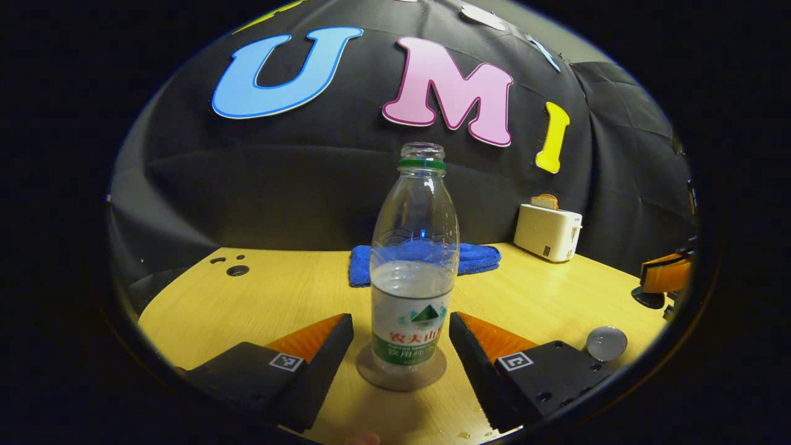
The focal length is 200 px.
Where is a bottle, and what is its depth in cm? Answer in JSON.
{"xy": [416, 232], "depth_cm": 11.6}
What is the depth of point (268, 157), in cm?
32.4
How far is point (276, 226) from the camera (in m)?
0.400
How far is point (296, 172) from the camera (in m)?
0.359
